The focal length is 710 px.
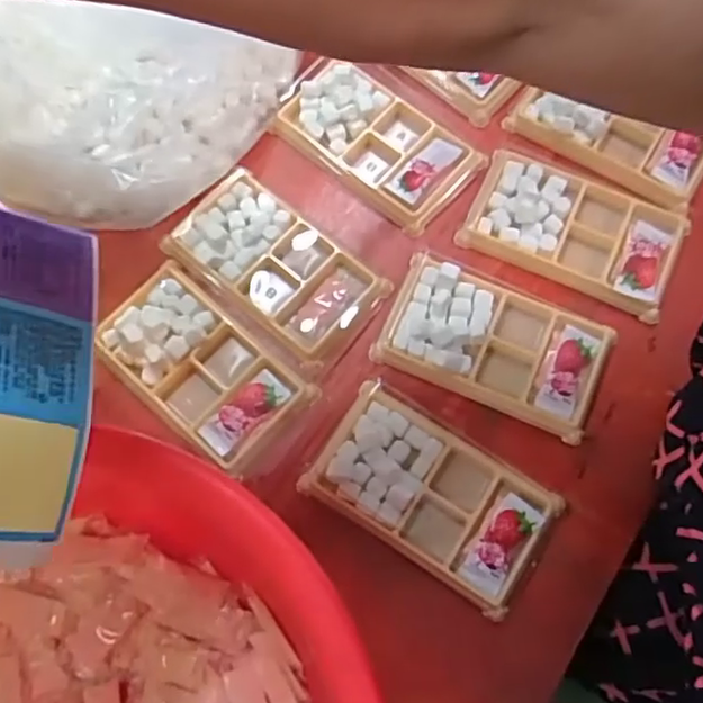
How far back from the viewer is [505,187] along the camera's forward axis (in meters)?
0.47

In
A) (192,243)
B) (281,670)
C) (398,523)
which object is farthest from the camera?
(192,243)

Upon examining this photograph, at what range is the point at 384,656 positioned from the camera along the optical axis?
38.8 cm

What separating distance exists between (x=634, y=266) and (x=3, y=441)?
37.8 centimetres

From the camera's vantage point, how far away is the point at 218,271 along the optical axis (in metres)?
0.46

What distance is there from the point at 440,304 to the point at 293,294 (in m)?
0.09

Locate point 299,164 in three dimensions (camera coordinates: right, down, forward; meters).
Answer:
(-0.036, -0.130, 0.494)

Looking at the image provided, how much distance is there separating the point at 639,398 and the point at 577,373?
42 millimetres

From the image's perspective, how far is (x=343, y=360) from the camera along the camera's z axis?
17.60 inches

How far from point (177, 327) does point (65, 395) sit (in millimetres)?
192

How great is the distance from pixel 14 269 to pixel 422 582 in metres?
0.27

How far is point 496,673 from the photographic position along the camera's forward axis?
0.39 meters

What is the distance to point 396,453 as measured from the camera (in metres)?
0.42

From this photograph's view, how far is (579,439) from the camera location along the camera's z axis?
0.43 m

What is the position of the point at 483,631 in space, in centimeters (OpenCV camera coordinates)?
(7.4, 15.7, 39.6)

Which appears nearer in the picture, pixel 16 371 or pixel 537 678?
pixel 16 371

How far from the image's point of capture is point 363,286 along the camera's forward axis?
0.46 meters

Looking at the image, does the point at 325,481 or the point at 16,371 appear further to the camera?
the point at 325,481

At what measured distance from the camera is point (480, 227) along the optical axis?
1.549 feet

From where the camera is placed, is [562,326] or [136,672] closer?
[136,672]

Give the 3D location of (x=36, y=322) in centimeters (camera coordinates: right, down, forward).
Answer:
(-11.2, -1.0, 25.2)

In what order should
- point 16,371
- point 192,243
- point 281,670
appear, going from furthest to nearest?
point 192,243
point 281,670
point 16,371

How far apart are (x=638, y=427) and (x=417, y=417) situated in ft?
0.44
